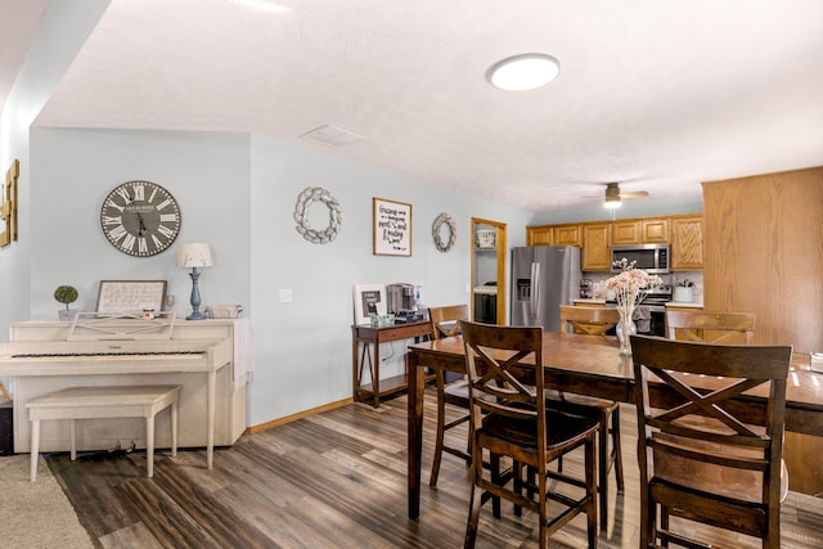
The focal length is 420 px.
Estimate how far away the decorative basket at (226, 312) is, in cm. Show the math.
Edges: (204, 312), (243, 312)
Actual span ≈ 28.8 cm
Span in pixels = 243 - 204 = 39 px
Depth = focal length · actual span / span in pixels = 420 · 28.8 / 39 = 310.2 cm
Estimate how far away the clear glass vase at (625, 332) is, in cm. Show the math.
Edges: (624, 307), (624, 355)
Actual span ≈ 23.9 cm
Span in pixels = 355 - 307 = 48 px
Depth = focal length · actual span / span in pixels = 420 · 23.9 / 48 = 209.1 cm
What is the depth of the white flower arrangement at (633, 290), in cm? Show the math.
Edges: (657, 274), (622, 313)
Actual span ≈ 25.8 cm
Span in pixels = √((657 - 622)² + (313 - 274)²) = 52 px
Depth = focal length · actual span / span in pixels = 420 · 25.8 / 52 = 208.4 cm
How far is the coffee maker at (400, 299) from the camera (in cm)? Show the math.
Edges: (397, 282), (397, 315)
Actual span ≈ 34.7 cm
Span in pixels = 315 - 282 = 33 px
Depth = focal length · actual span / span in pixels = 420 · 34.7 / 33 = 441.6 cm
